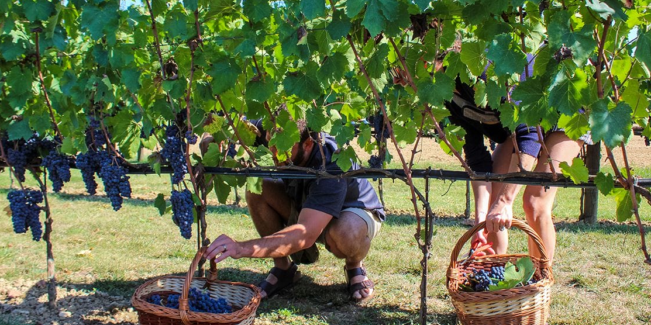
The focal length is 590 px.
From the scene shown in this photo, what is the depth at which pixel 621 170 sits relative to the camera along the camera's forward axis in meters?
2.26

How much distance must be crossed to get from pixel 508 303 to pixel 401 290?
1.24 m

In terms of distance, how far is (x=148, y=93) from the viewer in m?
2.90

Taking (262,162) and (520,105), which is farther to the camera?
(262,162)

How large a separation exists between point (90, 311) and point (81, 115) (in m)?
1.13

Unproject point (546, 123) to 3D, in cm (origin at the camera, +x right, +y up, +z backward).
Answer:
(79, 14, -209)

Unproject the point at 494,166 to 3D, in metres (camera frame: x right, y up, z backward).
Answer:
(1.04, -0.03, -3.60)

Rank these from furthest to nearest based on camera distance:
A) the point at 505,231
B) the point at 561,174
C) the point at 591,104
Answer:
the point at 505,231, the point at 561,174, the point at 591,104

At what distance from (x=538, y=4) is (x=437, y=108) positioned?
0.89 meters

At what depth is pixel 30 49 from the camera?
2846 mm

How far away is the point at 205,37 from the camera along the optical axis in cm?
382

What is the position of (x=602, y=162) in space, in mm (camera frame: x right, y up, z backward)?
(5813, 6, -12244)

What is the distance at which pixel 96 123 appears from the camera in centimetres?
300

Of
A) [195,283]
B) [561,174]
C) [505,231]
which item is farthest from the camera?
[505,231]

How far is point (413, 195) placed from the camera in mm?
2698

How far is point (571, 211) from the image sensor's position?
21.9ft

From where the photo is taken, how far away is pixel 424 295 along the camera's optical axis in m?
2.66

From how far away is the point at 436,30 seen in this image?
2373 mm

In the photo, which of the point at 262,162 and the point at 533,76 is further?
the point at 262,162

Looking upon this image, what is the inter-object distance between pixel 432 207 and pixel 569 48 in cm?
518

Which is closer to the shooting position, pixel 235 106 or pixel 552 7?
pixel 552 7

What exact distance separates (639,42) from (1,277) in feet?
13.2

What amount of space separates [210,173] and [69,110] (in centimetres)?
77
